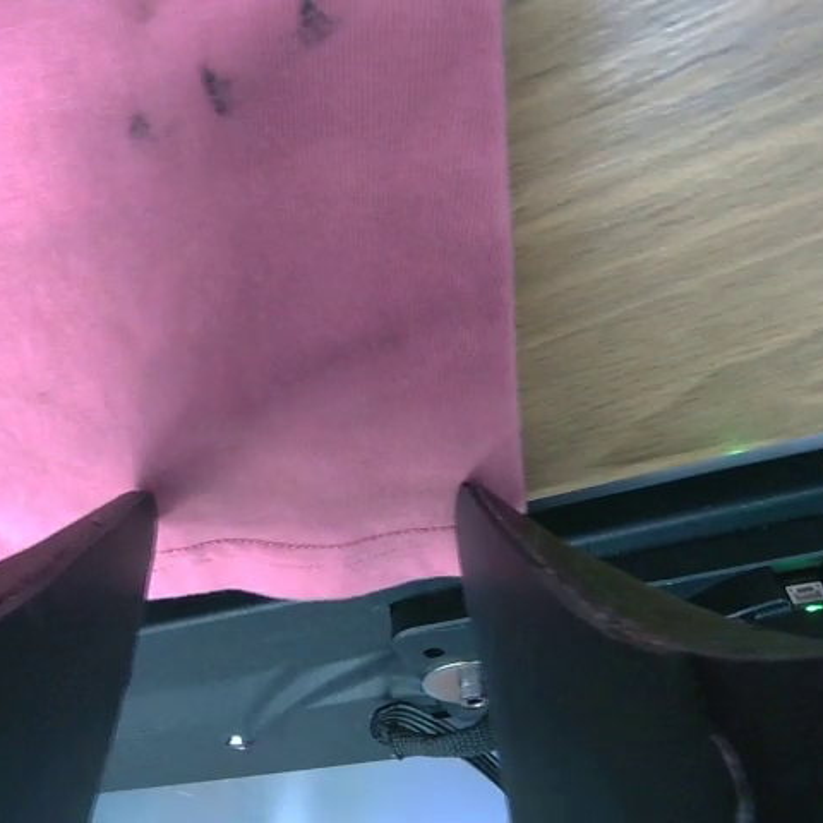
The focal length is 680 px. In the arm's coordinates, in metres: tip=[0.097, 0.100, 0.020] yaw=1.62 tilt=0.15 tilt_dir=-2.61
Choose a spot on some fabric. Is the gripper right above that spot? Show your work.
Fabric: at (177, 249)
Where the gripper would land: (303, 504)
Offset right in the picture ≈ -0.017 m
Offset up in the picture ≈ 0.063 m
Picture right, in the arm's axes = (cos(yaw), sin(yaw)) = (cos(1.62), sin(1.62)) = (-0.049, 0.999)
Picture up, in the arm's axes = (-sin(yaw), cos(yaw)) = (-0.999, -0.049)
Move = offset right × picture right + offset up × picture up = -0.017 × (-0.049, 0.999) + 0.063 × (-0.999, -0.049) = (-0.062, -0.020) m
Goal = tip + move = (0.097, 0.100) + (-0.062, -0.020) = (0.035, 0.080) m
Distance to move = √((-0.062)² + (-0.020)²) = 0.065 m
Lined up (within 0.02 m)? 0.065 ≥ 0.02, so no
